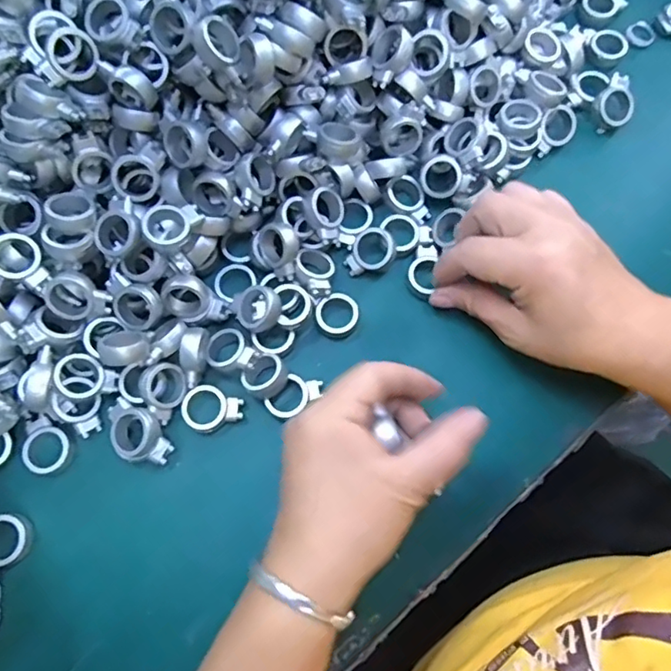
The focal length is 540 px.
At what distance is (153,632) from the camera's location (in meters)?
0.291

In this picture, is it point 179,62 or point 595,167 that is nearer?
point 179,62

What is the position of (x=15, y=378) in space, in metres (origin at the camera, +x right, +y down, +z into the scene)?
(-0.176, 0.023, 0.301)

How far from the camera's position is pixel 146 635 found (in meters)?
0.291

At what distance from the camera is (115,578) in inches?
11.73

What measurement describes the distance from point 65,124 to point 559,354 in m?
0.290

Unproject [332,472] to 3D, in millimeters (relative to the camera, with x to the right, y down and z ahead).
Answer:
(-1, 60, 238)

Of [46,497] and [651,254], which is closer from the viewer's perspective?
[46,497]

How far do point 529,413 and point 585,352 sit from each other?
0.198 ft

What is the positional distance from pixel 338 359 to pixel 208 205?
0.123 meters

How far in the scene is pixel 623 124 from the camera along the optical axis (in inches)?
14.40

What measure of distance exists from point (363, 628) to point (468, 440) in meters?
0.119

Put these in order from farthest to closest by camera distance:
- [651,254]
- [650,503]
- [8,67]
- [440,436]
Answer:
[650,503] > [651,254] > [8,67] > [440,436]

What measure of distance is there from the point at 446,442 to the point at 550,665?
97 millimetres

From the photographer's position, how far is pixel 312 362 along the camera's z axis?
32.6 centimetres

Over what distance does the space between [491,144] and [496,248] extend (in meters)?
0.103

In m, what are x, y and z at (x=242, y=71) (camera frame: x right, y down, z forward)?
(-0.051, -0.146, 0.297)

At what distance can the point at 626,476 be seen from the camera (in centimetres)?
38.6

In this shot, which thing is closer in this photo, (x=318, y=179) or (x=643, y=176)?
(x=318, y=179)

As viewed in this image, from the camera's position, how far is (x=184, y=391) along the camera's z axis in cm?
31.2

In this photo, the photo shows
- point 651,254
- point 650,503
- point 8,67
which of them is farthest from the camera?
point 650,503

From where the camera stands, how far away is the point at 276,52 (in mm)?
295

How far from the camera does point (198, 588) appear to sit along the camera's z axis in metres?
0.297
